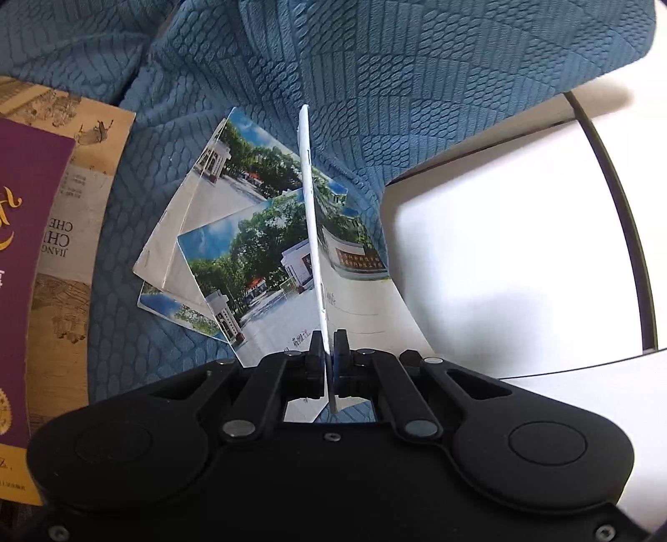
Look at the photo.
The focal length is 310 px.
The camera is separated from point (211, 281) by 22.2 centimeters.
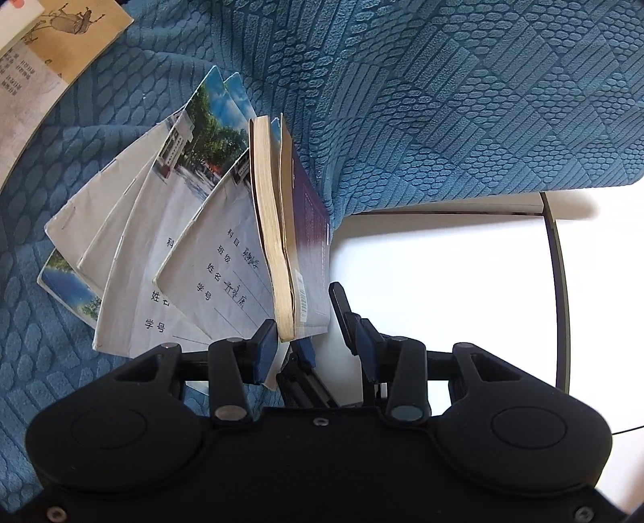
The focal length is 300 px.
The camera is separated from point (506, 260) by 39.1 centimeters.
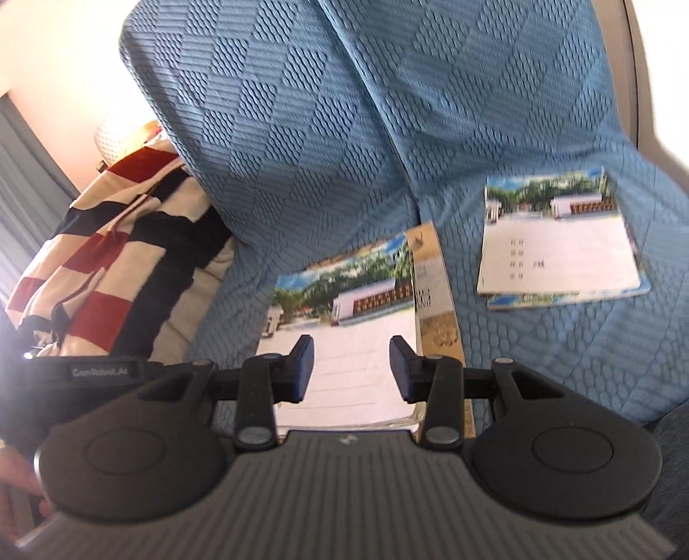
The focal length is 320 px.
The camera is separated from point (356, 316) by 30.2 centimeters.
